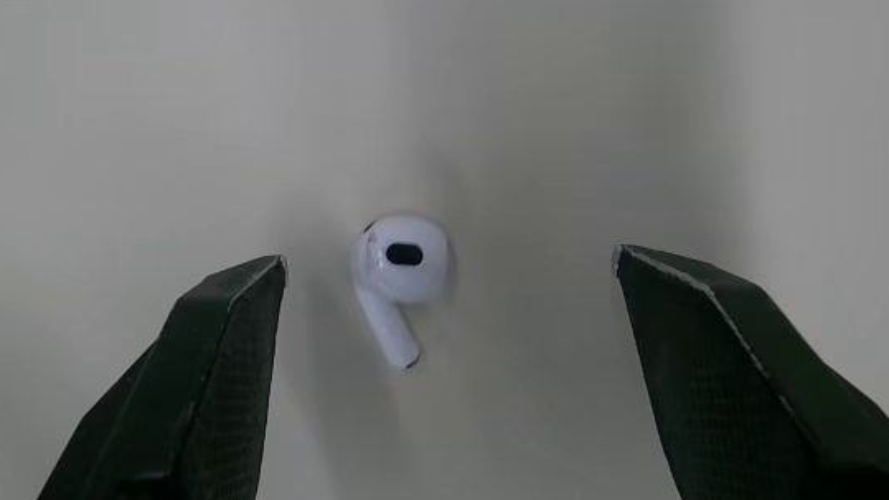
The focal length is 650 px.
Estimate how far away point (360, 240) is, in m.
0.113
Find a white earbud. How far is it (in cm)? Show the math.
Pixel: (401, 254)
Edges: (355, 292), (441, 292)
Span in pixels = 441 − 355 = 86 px
Real span ≈ 1.5 cm
Depth = focal length × real span ÷ span in pixels = 650 × 1.5 ÷ 86 = 11.3 cm
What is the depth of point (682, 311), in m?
0.080
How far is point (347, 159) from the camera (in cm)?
11.2
